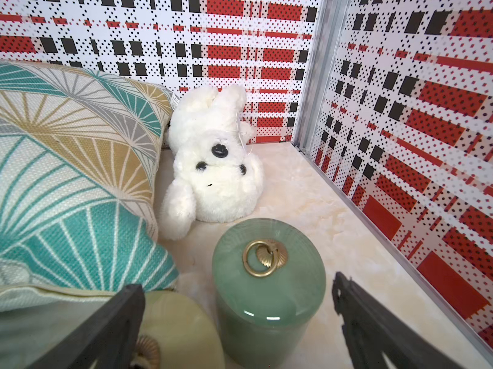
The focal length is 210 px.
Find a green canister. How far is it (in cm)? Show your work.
Pixel: (269, 274)
Edges: (216, 298), (325, 285)
Apparent span = √((325 − 216)² + (298 − 285)²) = 110 px
True span ≈ 7.4 cm
Depth = focal length × true span ÷ apparent span = 210 × 7.4 ÷ 110 = 14.1 cm
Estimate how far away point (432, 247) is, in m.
0.285
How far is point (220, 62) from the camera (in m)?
0.435
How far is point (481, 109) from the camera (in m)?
0.226
